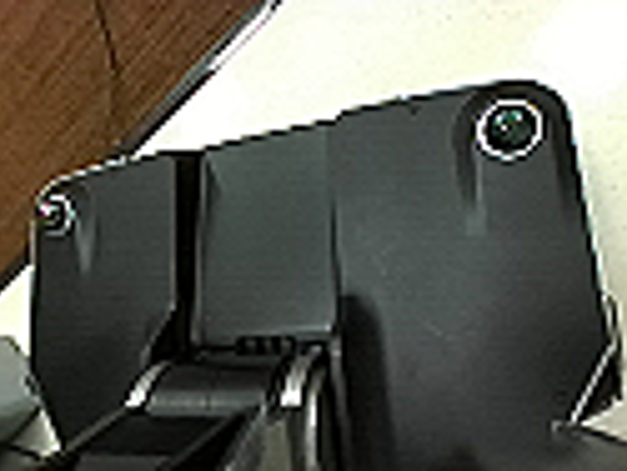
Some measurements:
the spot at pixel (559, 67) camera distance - 64.7 cm
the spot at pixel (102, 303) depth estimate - 53.4 cm
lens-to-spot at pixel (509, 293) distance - 37.9 cm
